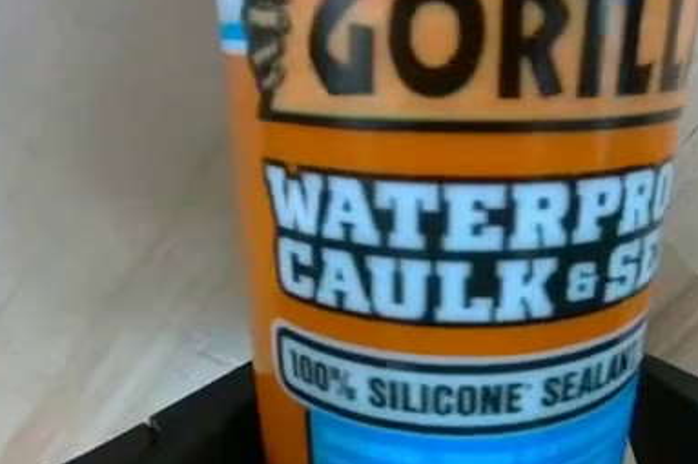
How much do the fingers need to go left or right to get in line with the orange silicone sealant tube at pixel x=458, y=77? Taken left-right from the claw, the orange silicone sealant tube is located 0.7 centimetres left.
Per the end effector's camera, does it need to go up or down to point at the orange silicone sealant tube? To line up on the orange silicone sealant tube, the camera view shows the gripper should go up.
